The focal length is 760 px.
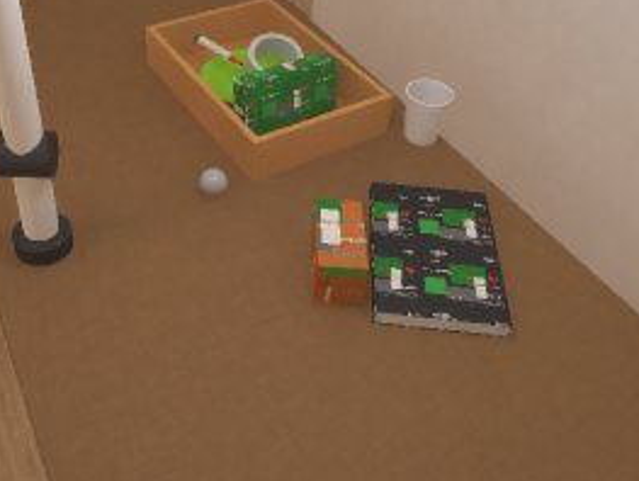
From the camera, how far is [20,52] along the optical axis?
0.78 m

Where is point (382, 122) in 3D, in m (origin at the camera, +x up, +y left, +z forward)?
(0.194, -0.103, 1.243)

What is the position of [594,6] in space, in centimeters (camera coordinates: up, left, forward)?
(40.9, -47.6, 132.9)

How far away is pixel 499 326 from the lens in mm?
981

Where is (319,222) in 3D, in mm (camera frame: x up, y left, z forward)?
(25, 1, 1002)

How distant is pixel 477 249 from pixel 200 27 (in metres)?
0.66

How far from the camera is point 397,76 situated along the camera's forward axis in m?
1.90

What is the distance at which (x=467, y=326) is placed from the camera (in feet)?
3.23

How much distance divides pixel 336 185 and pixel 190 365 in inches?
15.11

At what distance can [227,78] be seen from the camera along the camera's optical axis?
1.33m

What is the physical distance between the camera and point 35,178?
903 millimetres

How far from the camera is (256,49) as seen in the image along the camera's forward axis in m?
1.28

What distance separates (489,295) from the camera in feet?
3.31

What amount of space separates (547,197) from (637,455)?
77.4 cm

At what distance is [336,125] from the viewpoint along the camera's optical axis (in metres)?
1.18
